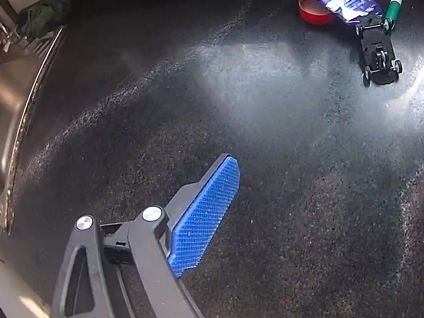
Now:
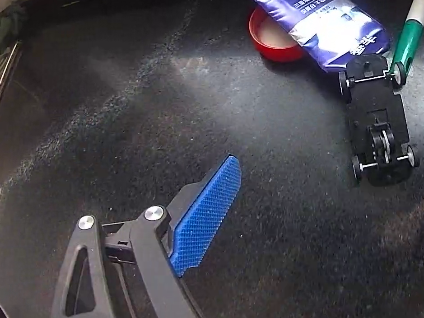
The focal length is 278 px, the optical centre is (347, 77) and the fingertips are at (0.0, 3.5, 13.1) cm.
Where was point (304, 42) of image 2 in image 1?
[334, 10]
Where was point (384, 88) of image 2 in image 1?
[380, 32]
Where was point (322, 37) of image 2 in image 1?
[344, 8]
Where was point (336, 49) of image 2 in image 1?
[353, 14]
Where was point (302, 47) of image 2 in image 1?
[333, 13]
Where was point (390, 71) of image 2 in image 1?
[383, 22]
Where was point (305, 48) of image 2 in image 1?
[335, 13]
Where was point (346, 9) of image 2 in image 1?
out of view
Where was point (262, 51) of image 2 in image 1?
[307, 17]
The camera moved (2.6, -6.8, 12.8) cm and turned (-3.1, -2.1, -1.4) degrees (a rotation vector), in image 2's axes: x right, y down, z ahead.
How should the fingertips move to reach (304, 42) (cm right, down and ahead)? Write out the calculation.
Same point in image 1: (334, 10)
Lens distortion: small
Corrected for the turn = (334, 10) rotated by (3.1, 2.1, 1.4) degrees = (346, -6)
Disparity in y = -6 − 42 = -48 px
Pixels from centre = -6 − 77 = -83 px
Depth = (focal length × move down − pixels from centre × move ahead) / disparity = (278 × (-6.8) − (-83) × 12.8) / (-48) = (-1890.4 − (-1062.4)) / (-48) = -828 / (-48) = 17.2 cm
Right of the camera = (x − centre x) × depth / focal length = (304 − 347) × 17.2 / 278 = -2.7 cm
Down from the camera = (y − centre y) × depth / focal length = (42 − 77) × 17.2 / 278 = -2.2 cm
Offset = (right, down, depth) − fingertips = (-2.7, -2.2, 17.2) − (0.0, 3.5, 13.1) = (-2.7, -5.7, 4.1) cm
Is that point where the fingertips would close? no
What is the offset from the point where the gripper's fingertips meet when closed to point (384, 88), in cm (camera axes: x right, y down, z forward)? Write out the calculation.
Same point in image 1: (380, 32)
Lens distortion: small
Corrected for the turn = (380, 32) rotated by (3.1, 2.1, 1.4) degrees = (392, 17)
Disparity in y = 17 − 88 = -71 px
Pixels from centre = 17 − 77 = -60 px
Depth = (focal length × move down − pixels from centre × move ahead) / disparity = (278 × (-6.8) − (-60) × 12.8) / (-71) = (-1890.4 − (-768)) / (-71) = -1122.4 / (-71) = 15.8 cm
Right of the camera = (x − centre x) × depth / focal length = (384 − 347) × 15.8 / 278 = 2.1 cm
Down from the camera = (y − centre y) × depth / focal length = (88 − 77) × 15.8 / 278 = 0.6 cm
Offset = (right, down, depth) − fingertips = (2.1, 0.6, 15.8) − (0.0, 3.5, 13.1) = (2.1, -2.9, 2.7) cm
Is that point where the fingertips would close? no
